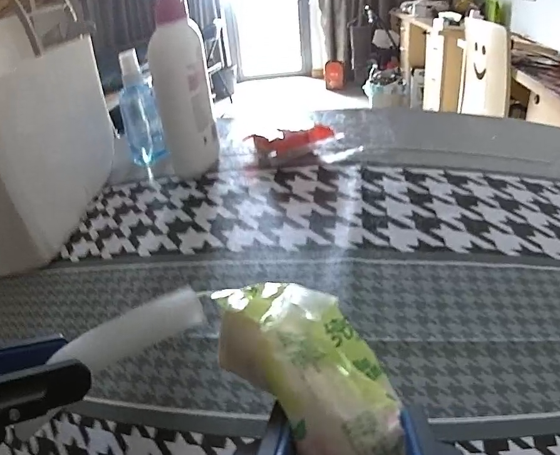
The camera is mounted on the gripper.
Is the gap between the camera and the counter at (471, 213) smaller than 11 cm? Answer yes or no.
No.
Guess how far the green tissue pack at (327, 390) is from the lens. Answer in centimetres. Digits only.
9.7
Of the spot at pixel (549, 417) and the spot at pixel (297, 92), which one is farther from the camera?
spot at pixel (297, 92)
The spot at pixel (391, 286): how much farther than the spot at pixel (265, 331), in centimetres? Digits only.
9.2
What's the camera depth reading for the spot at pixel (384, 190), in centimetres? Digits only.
28.8
